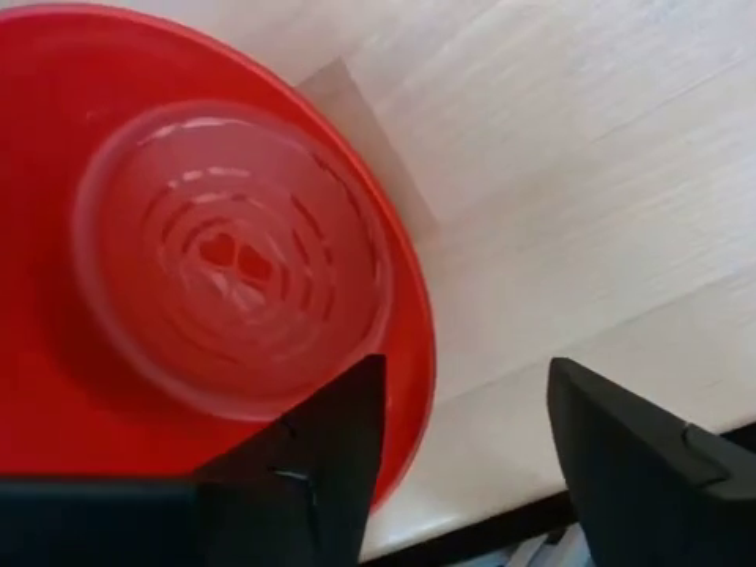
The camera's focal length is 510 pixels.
(1) how far is the red bowl at pixel (21, 221) off the gripper line vertically in the hand cam
I need it in cm.
Solution: 2.9 up
(2) How far from the camera would you say the red bowl at pixel (21, 221) is? I need it in cm.
Solution: 12.1
(3) For the red bowl at pixel (21, 221), what's the left/right correction for the gripper? I need it in cm.
Solution: 10.6 to the left
